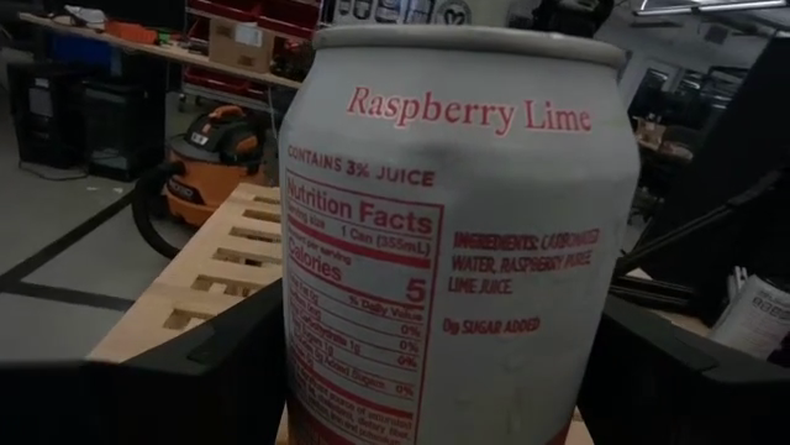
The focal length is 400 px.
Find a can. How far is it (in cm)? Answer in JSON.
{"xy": [459, 155], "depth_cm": 5.4}
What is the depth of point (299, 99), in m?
0.069
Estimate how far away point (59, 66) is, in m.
2.162
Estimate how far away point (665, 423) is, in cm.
6.6
